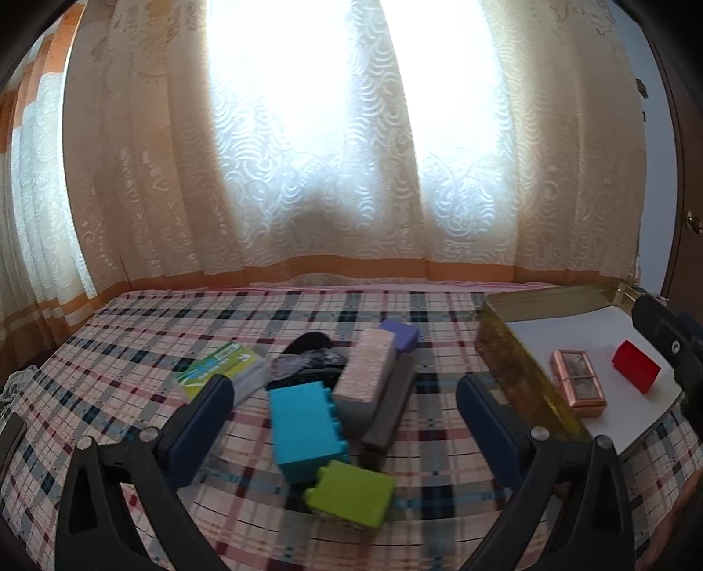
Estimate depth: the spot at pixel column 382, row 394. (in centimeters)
17.9 centimeters
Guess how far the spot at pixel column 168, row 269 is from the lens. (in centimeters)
42.4 centimeters
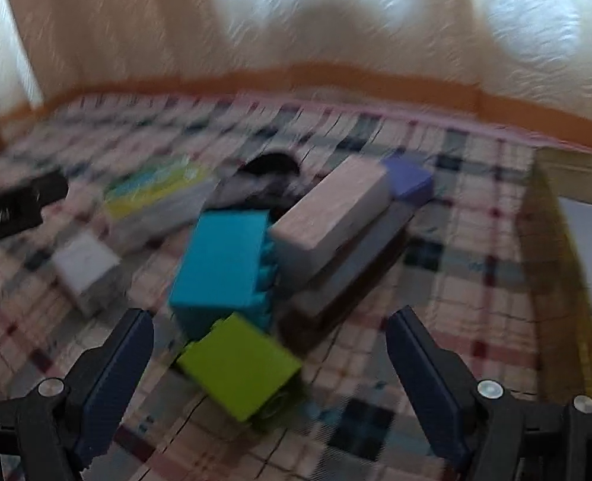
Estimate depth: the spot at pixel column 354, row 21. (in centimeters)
31.9 centimeters
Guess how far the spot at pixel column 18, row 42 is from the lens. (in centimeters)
43.5 centimeters
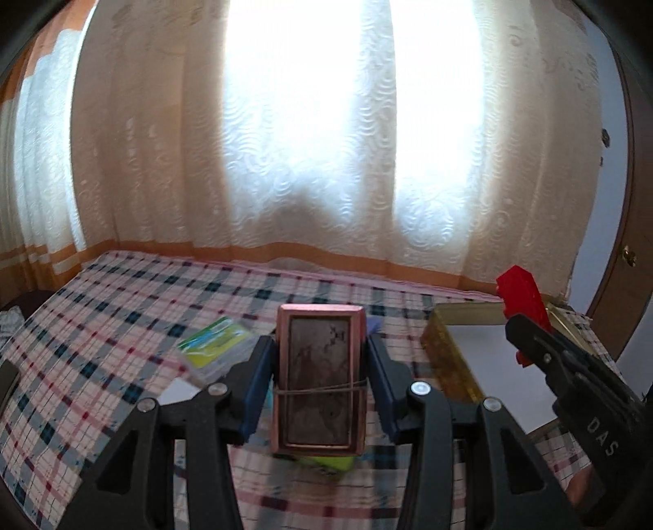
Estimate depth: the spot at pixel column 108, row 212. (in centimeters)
40.0 centimeters
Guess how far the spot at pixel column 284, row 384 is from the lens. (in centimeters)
10.5 centimeters
